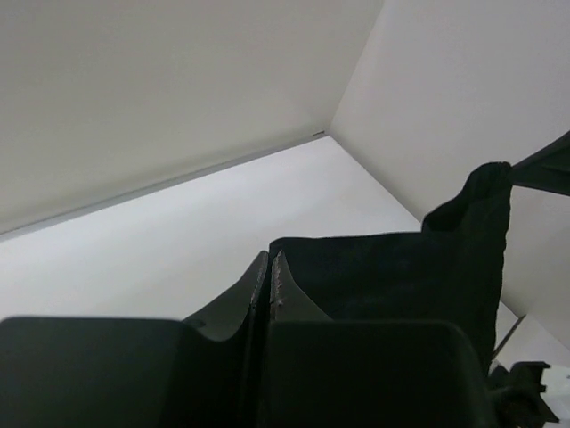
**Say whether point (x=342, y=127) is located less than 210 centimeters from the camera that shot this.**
Yes.

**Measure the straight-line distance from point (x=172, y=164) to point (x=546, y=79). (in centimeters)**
Somewhere around 75.4 centimeters.

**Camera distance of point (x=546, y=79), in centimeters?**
About 64.9 centimeters from the camera.

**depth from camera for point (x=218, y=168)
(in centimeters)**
84.3 centimeters, roughly.

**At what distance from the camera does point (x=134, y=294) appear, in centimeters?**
Its depth is about 60.8 centimeters.

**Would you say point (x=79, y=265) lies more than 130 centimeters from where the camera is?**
No.

